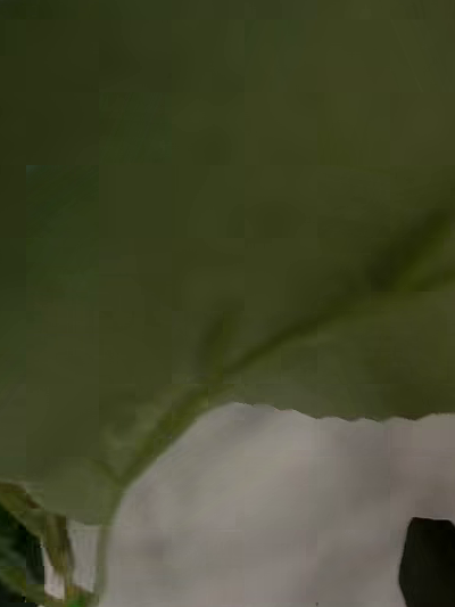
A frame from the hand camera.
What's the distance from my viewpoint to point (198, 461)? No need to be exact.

12 centimeters

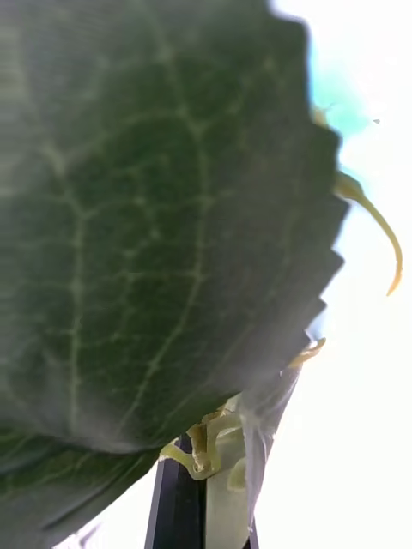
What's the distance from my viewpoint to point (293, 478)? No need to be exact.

38 centimeters

